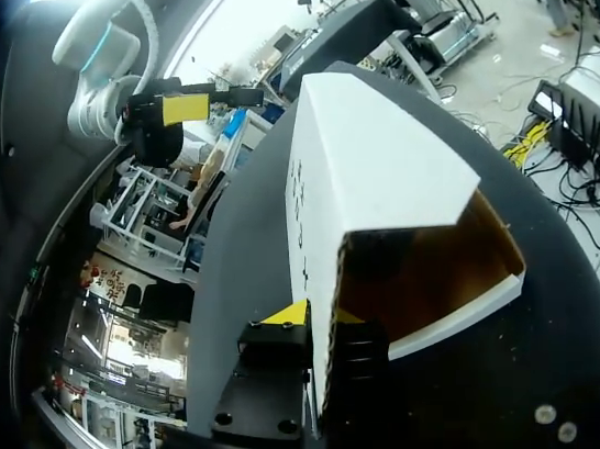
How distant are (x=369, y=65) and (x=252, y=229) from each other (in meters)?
2.254

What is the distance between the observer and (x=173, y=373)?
2604mm

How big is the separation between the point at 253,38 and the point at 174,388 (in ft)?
19.470

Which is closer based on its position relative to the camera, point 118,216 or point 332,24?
point 332,24

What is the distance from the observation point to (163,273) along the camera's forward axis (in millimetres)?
2777

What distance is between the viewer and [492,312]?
0.091 m

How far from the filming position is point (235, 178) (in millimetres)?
771

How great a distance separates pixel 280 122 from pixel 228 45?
4.137 metres

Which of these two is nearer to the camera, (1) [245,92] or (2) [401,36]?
(1) [245,92]

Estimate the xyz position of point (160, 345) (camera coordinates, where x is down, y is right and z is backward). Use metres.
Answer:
(1.864, -2.167, -2.744)

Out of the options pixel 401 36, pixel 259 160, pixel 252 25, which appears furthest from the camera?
pixel 252 25

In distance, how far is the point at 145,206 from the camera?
2.826 m

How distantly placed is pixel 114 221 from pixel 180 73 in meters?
3.192

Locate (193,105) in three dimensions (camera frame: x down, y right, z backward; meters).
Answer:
(-0.094, -0.087, -0.154)

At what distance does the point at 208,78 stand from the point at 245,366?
16.083 feet

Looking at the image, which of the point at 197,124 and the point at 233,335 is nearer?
the point at 233,335

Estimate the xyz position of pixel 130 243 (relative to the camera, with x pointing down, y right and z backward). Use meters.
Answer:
(0.267, -2.335, -2.547)

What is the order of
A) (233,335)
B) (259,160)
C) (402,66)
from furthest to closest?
(402,66)
(259,160)
(233,335)

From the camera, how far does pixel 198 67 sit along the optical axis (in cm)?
340.2

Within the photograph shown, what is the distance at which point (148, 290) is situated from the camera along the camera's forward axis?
1681 mm

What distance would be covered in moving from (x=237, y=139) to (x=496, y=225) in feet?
5.971

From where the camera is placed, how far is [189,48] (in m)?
3.109

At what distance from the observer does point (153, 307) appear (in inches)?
60.89
